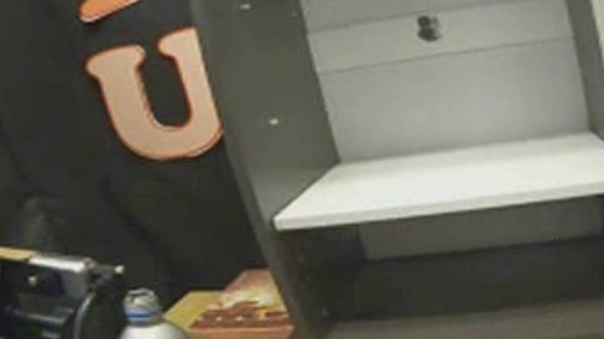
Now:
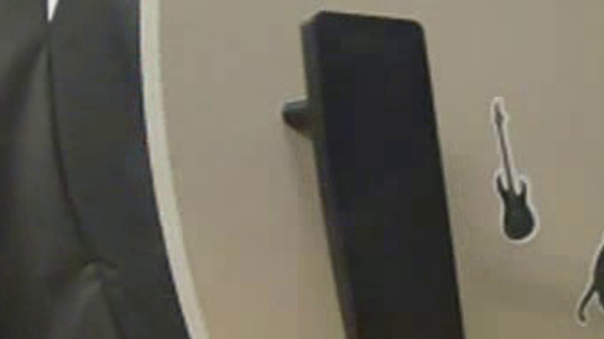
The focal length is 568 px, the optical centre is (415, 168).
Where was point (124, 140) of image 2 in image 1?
[51, 70]
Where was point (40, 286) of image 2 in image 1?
out of view
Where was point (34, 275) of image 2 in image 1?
out of view
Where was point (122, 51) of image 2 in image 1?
out of view
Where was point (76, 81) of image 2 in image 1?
out of view
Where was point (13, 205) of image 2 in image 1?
out of view
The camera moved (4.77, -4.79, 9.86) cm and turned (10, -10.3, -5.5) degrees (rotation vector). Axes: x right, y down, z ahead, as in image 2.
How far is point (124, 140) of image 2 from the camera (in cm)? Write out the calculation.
Same point in image 1: (51, 70)
Lens distortion: too large to triangulate
Depth ≈ 115.1 cm
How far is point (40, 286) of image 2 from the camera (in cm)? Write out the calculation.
Same point in image 1: out of view, so can't triangulate
Depth ≈ 104.1 cm
